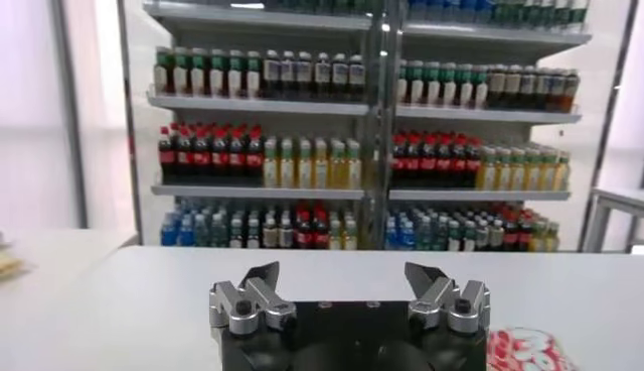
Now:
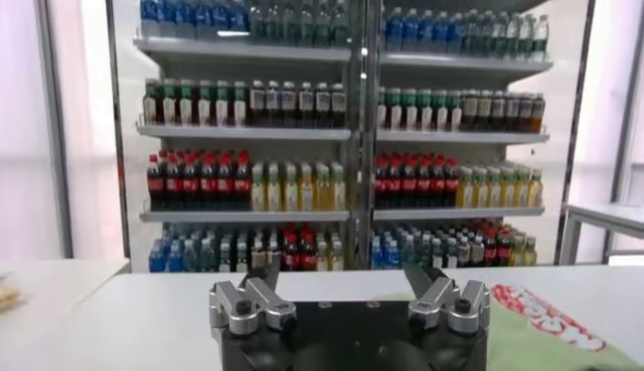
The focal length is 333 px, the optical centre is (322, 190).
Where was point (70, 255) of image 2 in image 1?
[85, 225]
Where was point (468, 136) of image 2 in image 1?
[492, 114]
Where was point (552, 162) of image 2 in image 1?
[583, 144]
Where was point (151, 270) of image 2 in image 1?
[162, 243]
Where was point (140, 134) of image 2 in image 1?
[151, 105]
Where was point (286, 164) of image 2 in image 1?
[300, 140]
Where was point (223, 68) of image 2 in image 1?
[237, 36]
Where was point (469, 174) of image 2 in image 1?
[491, 155]
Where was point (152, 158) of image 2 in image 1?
[163, 130]
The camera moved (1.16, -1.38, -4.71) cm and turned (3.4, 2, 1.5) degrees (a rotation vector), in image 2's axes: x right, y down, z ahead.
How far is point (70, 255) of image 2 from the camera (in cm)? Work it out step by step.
In image 1: (85, 225)
Lens distortion: small
Corrected for the turn = (85, 225) rotated by (-3.4, -2, -1.5) degrees = (66, 253)
Shift in x = 66 - 70 = -4 px, too small to triangulate
Depth ≈ 201.9 cm
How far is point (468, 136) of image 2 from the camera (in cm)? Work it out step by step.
In image 1: (492, 114)
Lens distortion: small
Corrected for the turn = (492, 114) rotated by (-3.4, -2, -1.5) degrees = (474, 131)
Shift in x = 474 - 468 = 6 px, too small to triangulate
Depth ≈ 150.1 cm
